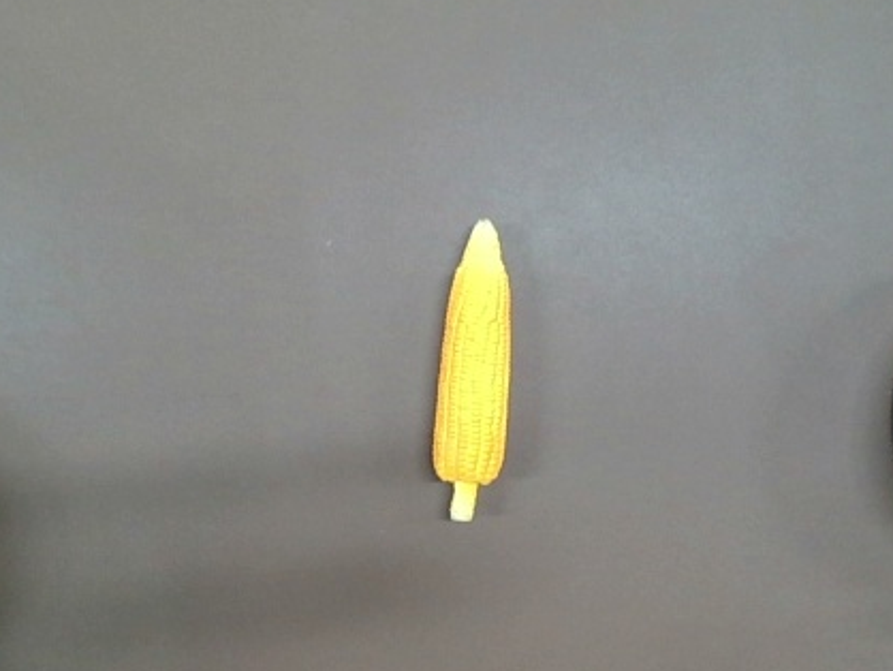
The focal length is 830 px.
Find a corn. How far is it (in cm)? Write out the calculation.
Pixel: (475, 368)
Edges: (463, 521), (488, 220)
Size in the image = √((488 - 463)² + (521 - 220)²) = 302 px
Physical size ≈ 21.1 cm
Distance = focal length × physical size / size in the image = 830 × 21.1 / 302 = 58.0 cm
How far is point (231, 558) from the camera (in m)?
0.628
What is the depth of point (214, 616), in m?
0.636
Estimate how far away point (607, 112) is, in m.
0.572
